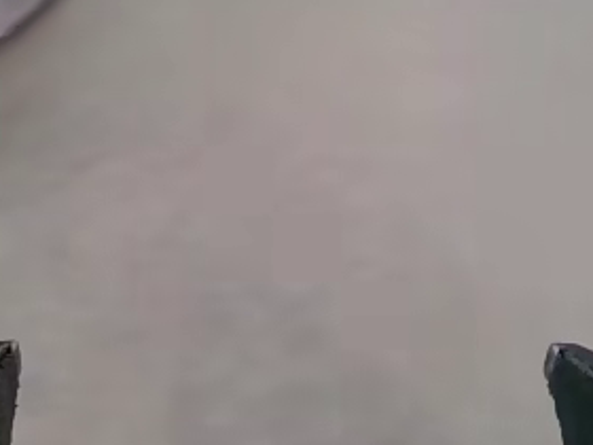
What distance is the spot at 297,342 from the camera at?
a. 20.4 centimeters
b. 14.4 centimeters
a
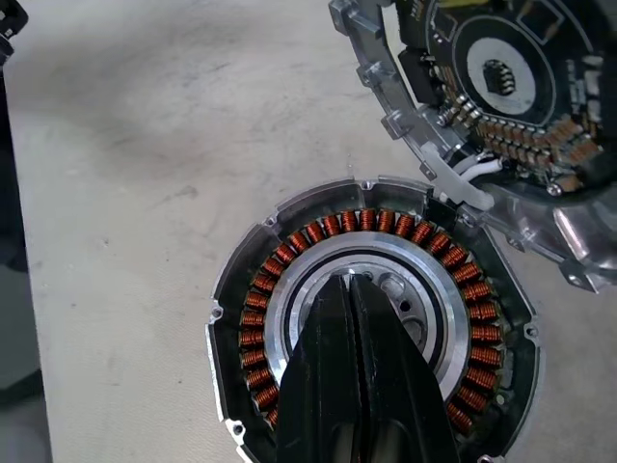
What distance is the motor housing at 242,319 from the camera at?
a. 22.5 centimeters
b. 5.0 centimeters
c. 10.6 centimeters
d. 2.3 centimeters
c
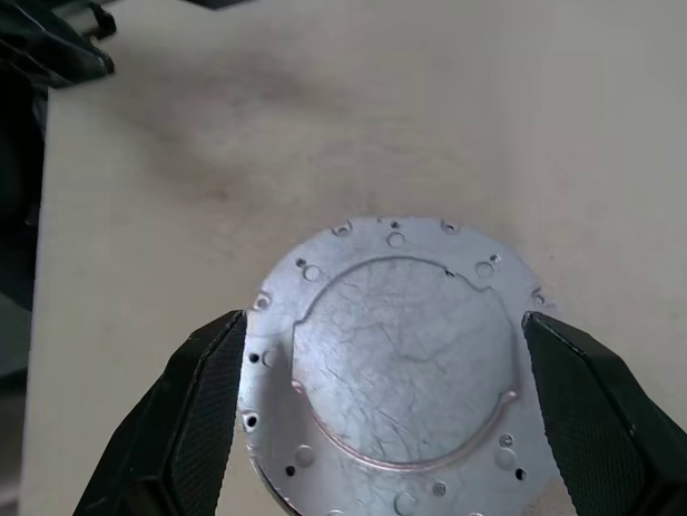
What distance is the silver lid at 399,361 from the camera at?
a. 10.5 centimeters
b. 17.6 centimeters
a
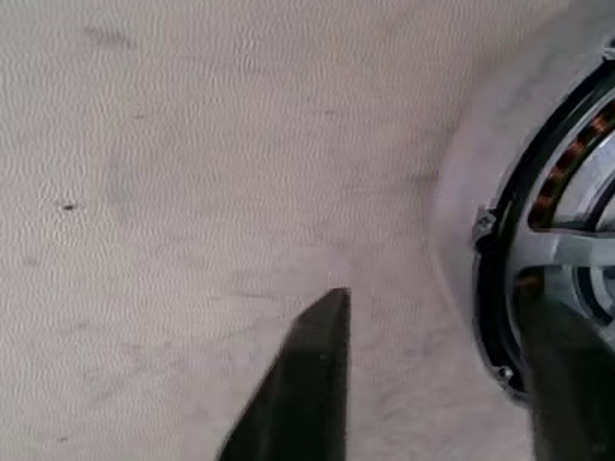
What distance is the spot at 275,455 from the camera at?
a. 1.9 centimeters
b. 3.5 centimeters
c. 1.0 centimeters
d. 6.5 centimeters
d
